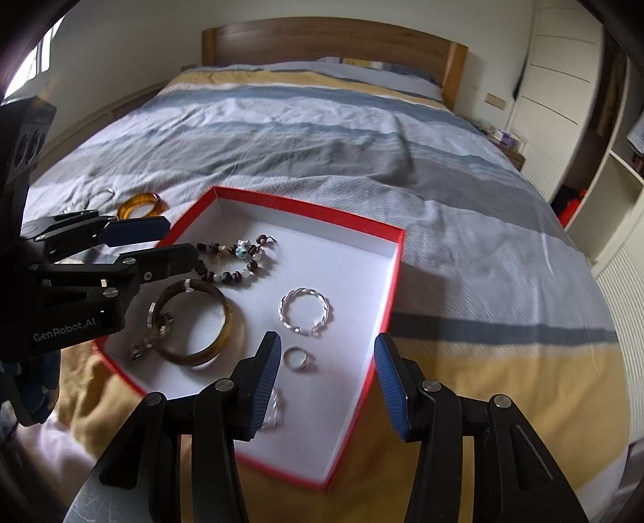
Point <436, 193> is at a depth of 0.32 m.
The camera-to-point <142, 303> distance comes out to 0.18 m.
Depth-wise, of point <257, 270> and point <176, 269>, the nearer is point <176, 269>.
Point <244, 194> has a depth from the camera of 0.23 m.
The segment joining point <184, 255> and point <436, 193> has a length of 0.33 m.
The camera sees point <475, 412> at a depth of 0.06 m.
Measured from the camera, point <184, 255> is 0.17 m away.
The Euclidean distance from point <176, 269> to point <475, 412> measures 0.20 m.
